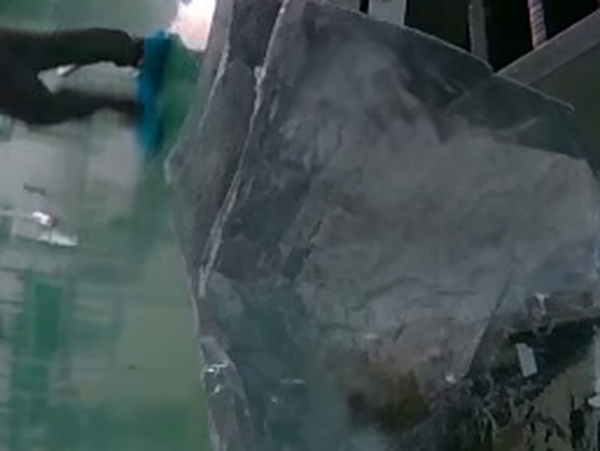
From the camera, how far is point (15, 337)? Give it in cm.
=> I'd say 568.8 cm.
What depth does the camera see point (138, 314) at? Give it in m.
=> About 3.673 m from the camera.
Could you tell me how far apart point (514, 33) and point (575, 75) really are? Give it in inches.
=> Roughly 3.2 in.
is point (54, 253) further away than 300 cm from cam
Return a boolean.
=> true
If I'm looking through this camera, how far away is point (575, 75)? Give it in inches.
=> About 15.3 in.
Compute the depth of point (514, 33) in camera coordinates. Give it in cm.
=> Point (514, 33) sits about 46.2 cm away.
